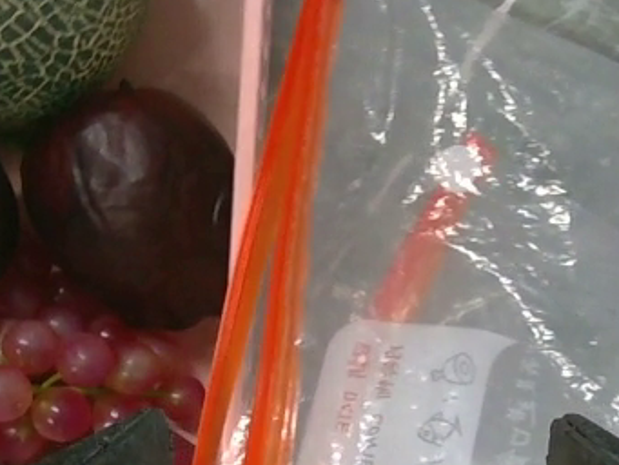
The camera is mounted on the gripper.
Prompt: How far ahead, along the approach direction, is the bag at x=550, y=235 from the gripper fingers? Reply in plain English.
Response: The bag is 13.9 centimeters ahead.

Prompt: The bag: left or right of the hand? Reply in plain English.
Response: That's right.

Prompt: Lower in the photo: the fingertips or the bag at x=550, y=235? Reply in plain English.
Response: The fingertips are lower in the photo.

